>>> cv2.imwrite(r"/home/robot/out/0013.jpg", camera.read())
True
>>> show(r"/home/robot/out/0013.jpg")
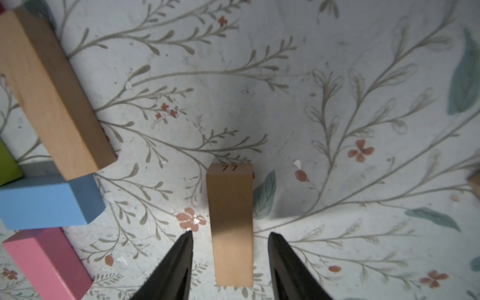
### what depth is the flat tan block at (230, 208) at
92 millimetres.

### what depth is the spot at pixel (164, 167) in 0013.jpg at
105 millimetres or so.

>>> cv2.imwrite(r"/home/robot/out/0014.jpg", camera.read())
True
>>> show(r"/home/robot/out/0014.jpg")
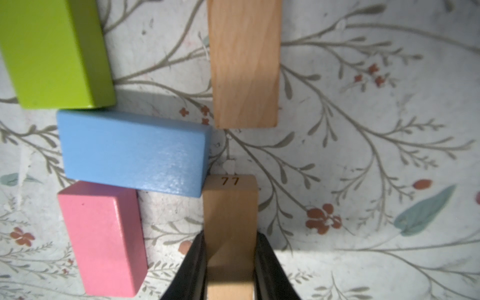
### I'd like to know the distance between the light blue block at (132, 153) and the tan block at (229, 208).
It comes to 46 millimetres.

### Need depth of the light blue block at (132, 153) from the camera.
69 millimetres, roughly.

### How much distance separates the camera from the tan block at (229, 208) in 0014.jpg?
Roughly 75 millimetres.

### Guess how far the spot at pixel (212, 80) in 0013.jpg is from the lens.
88 millimetres.

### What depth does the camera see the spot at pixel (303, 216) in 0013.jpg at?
It's about 107 millimetres away.

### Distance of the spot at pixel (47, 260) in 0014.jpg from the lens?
Depth: 109 millimetres.

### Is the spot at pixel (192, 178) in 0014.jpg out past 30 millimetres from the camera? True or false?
true

